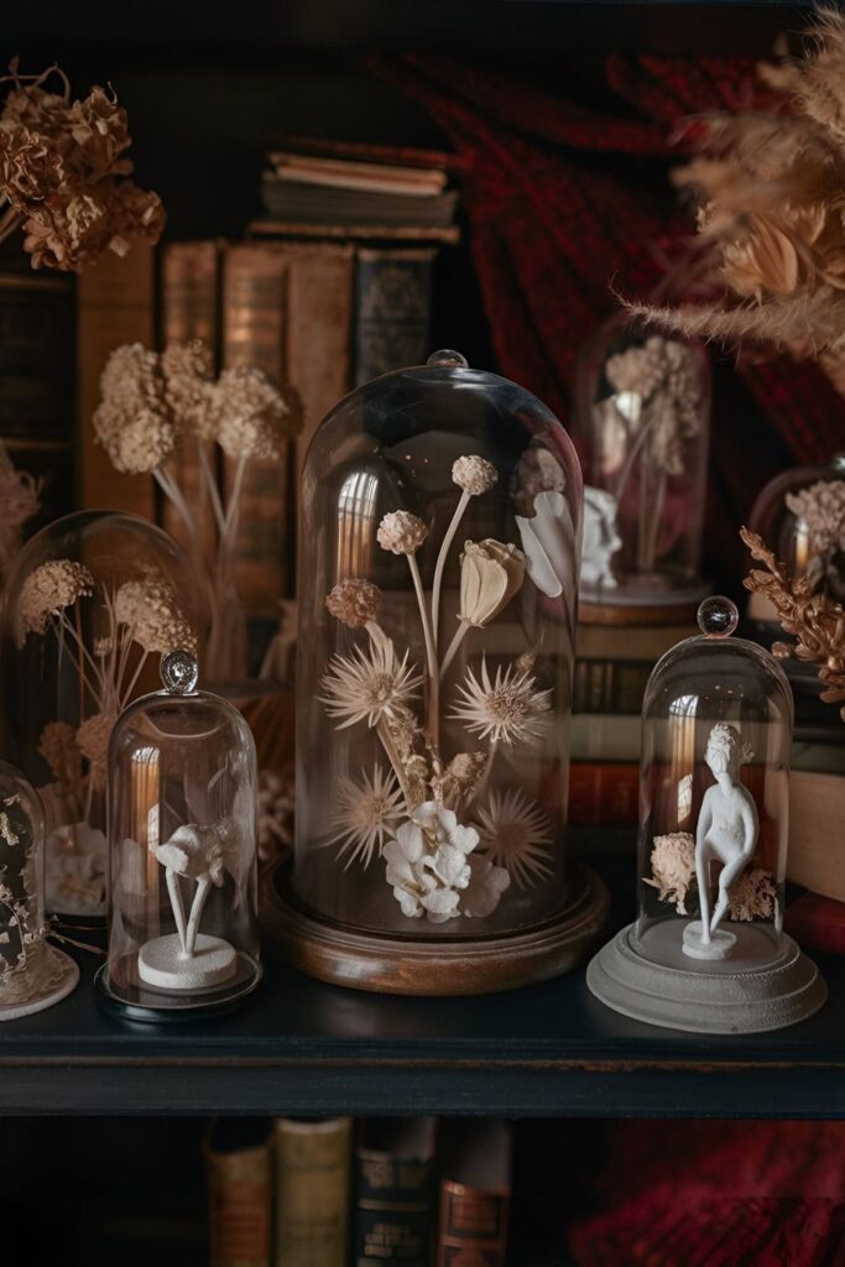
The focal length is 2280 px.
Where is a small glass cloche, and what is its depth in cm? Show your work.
Location: (438, 691)
Endpoints: (428, 990), (449, 352)
Span in the image = sqrt((449 - 428)**2 + (990 - 352)**2) = 638 px
Real span ~ 31.4 cm
Distance = focal length * real span / span in the image = 2280 * 31.4 / 638 = 112.2 cm
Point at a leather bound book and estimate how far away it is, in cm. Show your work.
Location: (181, 328)
Endpoints: (189, 243), (189, 548)
Span in the image = 548 - 243 = 305 px
Real span ~ 17.5 cm
Distance = focal length * real span / span in the image = 2280 * 17.5 / 305 = 130.8 cm
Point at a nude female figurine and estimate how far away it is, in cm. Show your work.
Location: (720, 841)
Endpoints: (709, 958), (733, 728)
Span in the image = sqrt((733 - 709)**2 + (958 - 728)**2) = 231 px
Real span ~ 11.0 cm
Distance = focal length * real span / span in the image = 2280 * 11.0 / 231 = 108.6 cm
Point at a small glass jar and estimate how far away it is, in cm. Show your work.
Location: (714, 844)
Endpoints: (705, 1031), (721, 596)
Span in the image = sqrt((721 - 705)**2 + (1031 - 596)**2) = 435 px
Real span ~ 21.2 cm
Distance = focal length * real span / span in the image = 2280 * 21.2 / 435 = 111.1 cm
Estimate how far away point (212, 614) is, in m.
1.29
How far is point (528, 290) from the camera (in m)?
1.36
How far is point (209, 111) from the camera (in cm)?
133.4
